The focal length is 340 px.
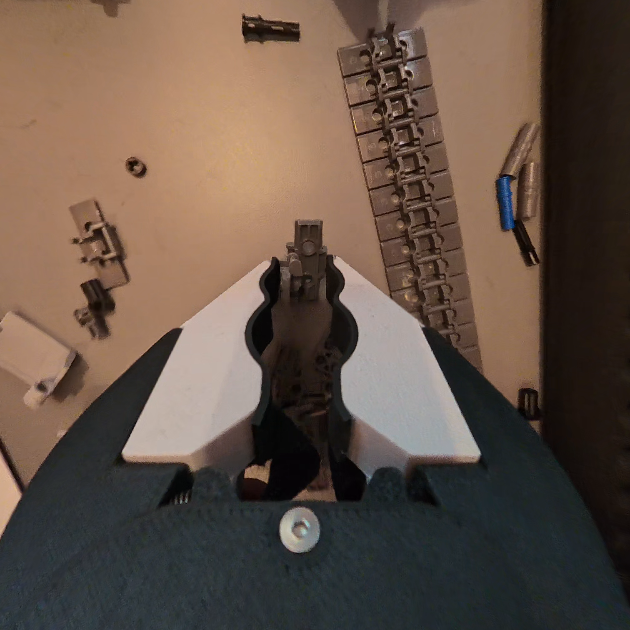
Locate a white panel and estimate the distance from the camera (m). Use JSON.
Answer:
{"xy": [24, 355], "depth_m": 0.151}

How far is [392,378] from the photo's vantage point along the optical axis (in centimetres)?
8.0

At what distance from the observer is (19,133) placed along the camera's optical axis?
0.13m

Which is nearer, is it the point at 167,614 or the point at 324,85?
the point at 167,614

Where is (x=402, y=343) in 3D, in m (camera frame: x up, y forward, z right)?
(-0.007, 0.090, 0.023)

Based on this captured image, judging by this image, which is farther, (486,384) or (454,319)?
(454,319)

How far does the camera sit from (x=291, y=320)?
6.37 inches

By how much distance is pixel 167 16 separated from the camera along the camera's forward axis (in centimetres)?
13.1

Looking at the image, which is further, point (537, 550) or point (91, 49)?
point (91, 49)

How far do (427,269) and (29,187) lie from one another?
18.3 cm

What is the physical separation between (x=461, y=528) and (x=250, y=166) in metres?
0.14

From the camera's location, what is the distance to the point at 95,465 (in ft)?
0.20

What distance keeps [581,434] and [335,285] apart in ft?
0.48

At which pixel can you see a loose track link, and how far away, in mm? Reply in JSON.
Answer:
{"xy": [100, 238], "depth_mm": 143}

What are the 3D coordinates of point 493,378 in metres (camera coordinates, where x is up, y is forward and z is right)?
(-0.031, 0.178, 0.092)

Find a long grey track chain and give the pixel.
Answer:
[401,173]

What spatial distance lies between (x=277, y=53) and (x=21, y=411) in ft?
0.66

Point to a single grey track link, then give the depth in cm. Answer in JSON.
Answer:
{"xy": [308, 243], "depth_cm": 14.1}

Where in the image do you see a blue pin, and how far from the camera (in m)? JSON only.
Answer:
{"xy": [505, 201], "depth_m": 0.155}

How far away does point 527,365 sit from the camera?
0.583 ft

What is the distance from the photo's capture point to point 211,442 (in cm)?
6.6

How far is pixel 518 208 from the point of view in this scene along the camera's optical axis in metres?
0.16
